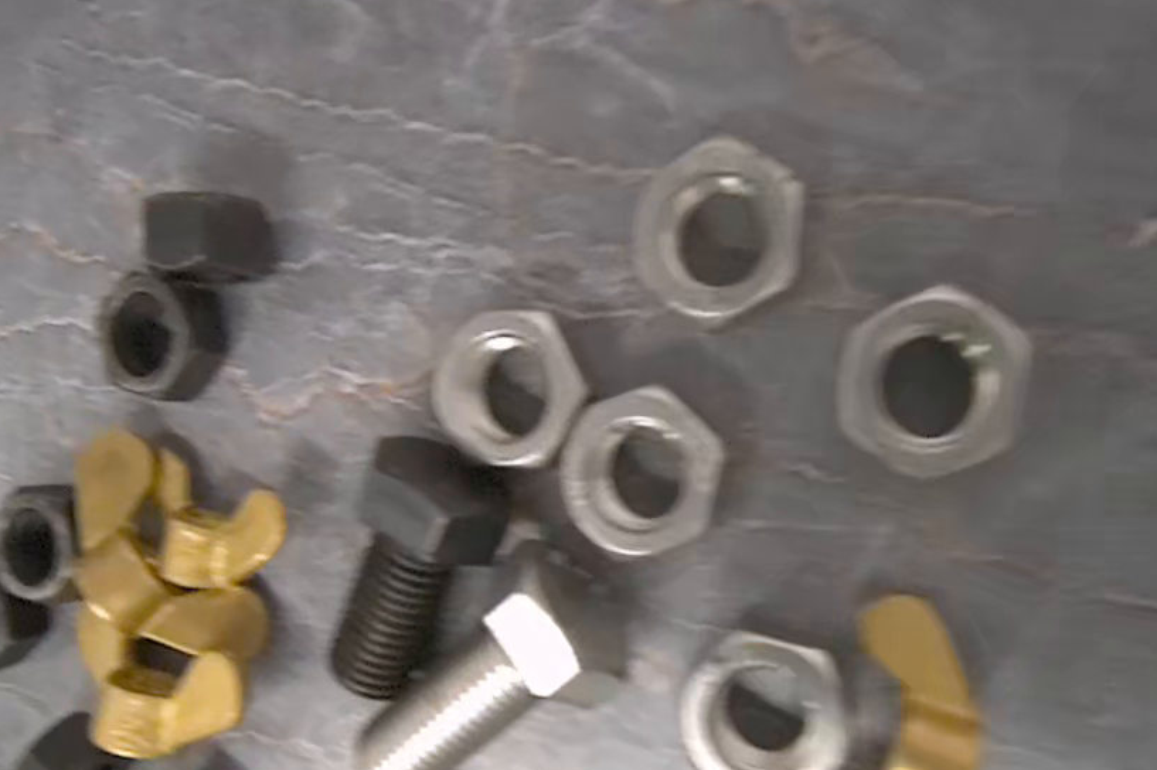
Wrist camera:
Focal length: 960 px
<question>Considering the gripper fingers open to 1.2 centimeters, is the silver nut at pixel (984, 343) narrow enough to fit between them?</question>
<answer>No.</answer>
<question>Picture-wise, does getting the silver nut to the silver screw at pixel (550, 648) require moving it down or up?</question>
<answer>Down.</answer>
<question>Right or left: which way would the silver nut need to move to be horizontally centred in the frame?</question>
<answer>Left.</answer>
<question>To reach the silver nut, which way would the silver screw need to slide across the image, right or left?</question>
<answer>Right.</answer>
